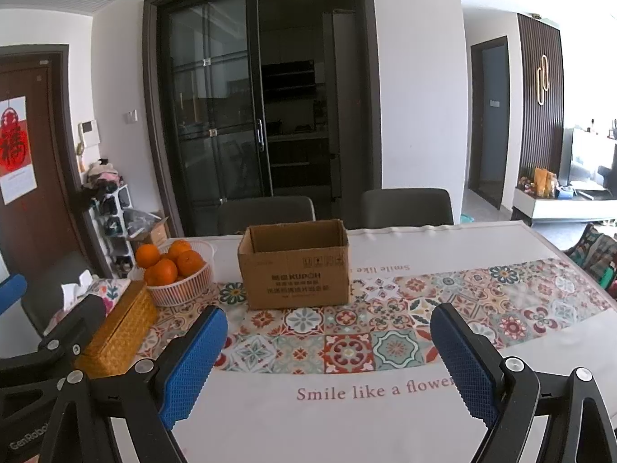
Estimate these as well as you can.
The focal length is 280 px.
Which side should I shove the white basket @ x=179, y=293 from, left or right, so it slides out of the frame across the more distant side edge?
left

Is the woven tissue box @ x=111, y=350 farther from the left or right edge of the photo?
right

